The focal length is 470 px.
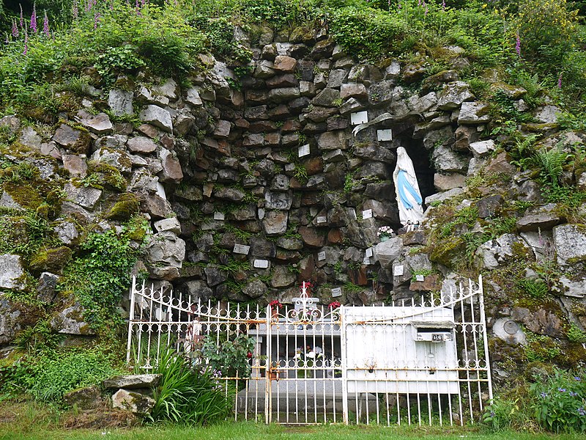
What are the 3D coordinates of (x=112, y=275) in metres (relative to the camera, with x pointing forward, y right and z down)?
(6.66, -2.55, 0.78)

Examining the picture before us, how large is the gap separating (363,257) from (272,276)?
2276 mm

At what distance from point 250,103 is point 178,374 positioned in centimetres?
736

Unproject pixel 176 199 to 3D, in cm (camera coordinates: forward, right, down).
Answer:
(1045, -259, -45)

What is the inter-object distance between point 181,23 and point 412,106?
5.02 meters

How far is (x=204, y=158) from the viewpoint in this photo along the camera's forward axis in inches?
424

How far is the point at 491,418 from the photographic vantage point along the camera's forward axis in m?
5.68

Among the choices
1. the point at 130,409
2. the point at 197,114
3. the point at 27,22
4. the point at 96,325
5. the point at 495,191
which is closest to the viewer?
the point at 130,409

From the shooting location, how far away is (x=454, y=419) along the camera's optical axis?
615 centimetres

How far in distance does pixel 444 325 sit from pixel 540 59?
7.15 meters

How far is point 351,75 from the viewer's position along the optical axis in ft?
34.2

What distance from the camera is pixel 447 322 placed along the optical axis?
619 cm

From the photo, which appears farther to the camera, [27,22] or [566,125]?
[27,22]

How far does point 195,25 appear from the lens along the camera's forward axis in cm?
1077

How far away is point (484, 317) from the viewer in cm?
634

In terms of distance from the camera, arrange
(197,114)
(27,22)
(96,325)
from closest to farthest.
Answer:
(96,325) → (197,114) → (27,22)

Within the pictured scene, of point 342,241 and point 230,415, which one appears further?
point 342,241

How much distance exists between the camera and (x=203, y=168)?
35.3 feet

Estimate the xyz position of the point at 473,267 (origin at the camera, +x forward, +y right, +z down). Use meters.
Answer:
(7.07, 2.71, 0.71)

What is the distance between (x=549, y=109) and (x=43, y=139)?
8.84 metres

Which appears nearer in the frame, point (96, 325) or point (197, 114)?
point (96, 325)

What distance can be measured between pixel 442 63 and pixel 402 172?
2.51 m

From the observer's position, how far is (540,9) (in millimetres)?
10070
